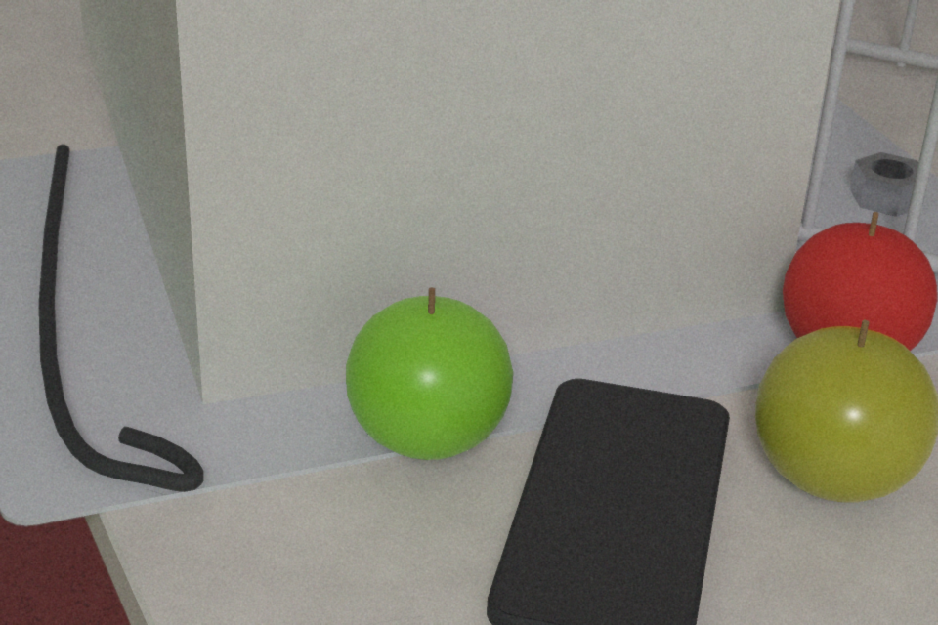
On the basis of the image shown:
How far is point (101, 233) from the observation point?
0.73 metres

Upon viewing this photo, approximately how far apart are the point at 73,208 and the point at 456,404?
10.80 inches

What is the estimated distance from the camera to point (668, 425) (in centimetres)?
60.5

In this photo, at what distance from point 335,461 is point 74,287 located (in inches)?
6.69

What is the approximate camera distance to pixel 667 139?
2.045ft

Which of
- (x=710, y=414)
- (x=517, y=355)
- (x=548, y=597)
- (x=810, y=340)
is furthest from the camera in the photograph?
(x=517, y=355)

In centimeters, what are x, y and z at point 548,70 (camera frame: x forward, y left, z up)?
(58.9, -3.0, 9.1)

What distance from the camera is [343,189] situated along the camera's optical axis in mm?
587

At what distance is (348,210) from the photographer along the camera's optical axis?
23.34 inches

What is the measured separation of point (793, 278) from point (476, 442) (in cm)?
15.9

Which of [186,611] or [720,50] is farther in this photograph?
[720,50]

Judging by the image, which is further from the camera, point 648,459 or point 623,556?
point 648,459

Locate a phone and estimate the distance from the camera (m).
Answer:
[614,511], 0.560 m

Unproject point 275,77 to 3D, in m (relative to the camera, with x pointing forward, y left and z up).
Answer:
(0.554, 0.069, 0.083)

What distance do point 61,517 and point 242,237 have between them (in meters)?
0.12

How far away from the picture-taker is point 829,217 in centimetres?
76.8

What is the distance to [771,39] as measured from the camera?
2.014 ft

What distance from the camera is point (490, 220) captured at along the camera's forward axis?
616 millimetres
